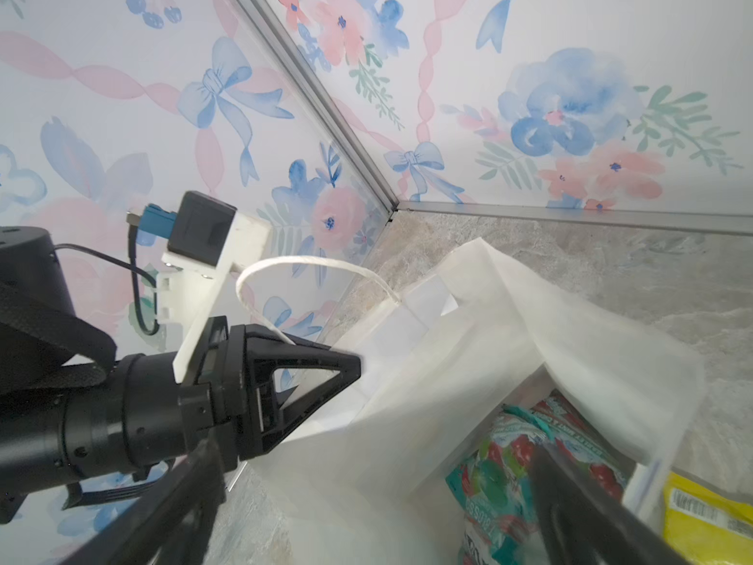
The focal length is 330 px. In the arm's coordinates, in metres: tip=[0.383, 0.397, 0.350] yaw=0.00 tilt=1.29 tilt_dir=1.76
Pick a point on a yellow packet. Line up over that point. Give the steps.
Yellow packet: at (719, 531)
Going straight down, the gripper lands at: (565, 559)
Error right in the image ≈ 0.116 m
Error up in the image ≈ 0.009 m
Image right, in the arm's axes = (cos(yaw), sin(yaw)) = (cos(0.00), sin(0.00)) = (1.000, 0.000)
Image up, in the arm's axes = (-sin(yaw), cos(yaw)) = (0.000, 1.000)
Move = error right × image right + error up × image up = 0.116 × (1.000, 0.000) + 0.009 × (0.000, 1.000) = (0.116, 0.009) m
New position = tip + move = (0.383, 0.397) + (0.116, 0.009) = (0.499, 0.406) m
Distance to move = √(0.116² + 0.009²) = 0.116 m
Lined up before moving (within 0.02 m)? 0.116 ≥ 0.02, so no
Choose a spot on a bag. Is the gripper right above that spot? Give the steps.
Bag: at (484, 337)
Going straight down, the gripper lands at: (565, 559)
Error right in the image ≈ 0.009 m (measured parallel to the ground, though from here the point appears left of the landing spot)
Error up in the image ≈ 0.129 m
Image right, in the arm's axes = (cos(yaw), sin(yaw)) = (cos(0.00), sin(0.00)) = (1.000, 0.000)
Image up, in the arm's axes = (-sin(yaw), cos(yaw)) = (0.000, 1.000)
Move = error right × image right + error up × image up = 0.009 × (1.000, 0.000) + 0.129 × (0.000, 1.000) = (0.009, 0.129) m
New position = tip + move = (0.383, 0.397) + (0.009, 0.129) = (0.392, 0.526) m
Distance to move = √(0.009² + 0.129²) = 0.129 m
Lined up (within 0.02 m)? 0.129 ≥ 0.02, so no
